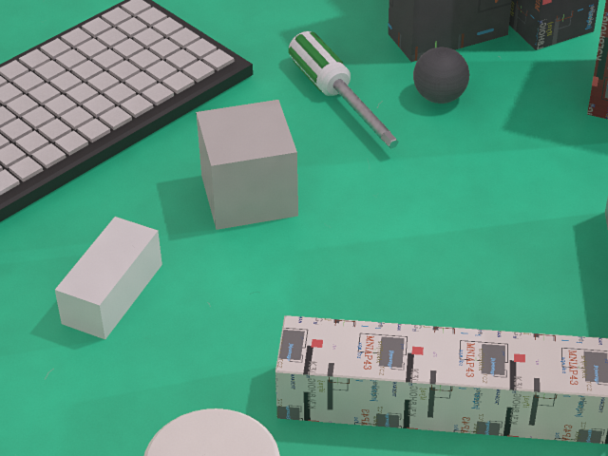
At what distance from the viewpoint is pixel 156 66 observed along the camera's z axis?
1.00 m

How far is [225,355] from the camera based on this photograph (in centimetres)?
82.2

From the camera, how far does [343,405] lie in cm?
77.1

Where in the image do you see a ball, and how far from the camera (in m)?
(441, 75), 0.964 m

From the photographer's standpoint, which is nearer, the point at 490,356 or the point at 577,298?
the point at 490,356

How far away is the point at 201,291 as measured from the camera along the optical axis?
86.1 centimetres

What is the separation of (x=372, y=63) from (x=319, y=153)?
0.361 feet

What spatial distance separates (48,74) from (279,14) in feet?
0.63

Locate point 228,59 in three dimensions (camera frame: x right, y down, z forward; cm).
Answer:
(-5.5, -12.2, 100.6)

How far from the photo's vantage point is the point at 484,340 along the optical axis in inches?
30.40

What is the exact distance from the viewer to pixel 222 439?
0.66 m

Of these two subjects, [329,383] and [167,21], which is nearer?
[329,383]

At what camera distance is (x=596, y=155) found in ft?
3.11

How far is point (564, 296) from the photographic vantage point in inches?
33.58

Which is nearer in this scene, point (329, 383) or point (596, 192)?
point (329, 383)

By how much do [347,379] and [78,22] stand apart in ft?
1.46

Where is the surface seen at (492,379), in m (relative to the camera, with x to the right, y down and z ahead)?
(0.102, 0.082, 0.752)

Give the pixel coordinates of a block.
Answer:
[108, 277]

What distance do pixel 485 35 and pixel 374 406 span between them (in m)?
0.38
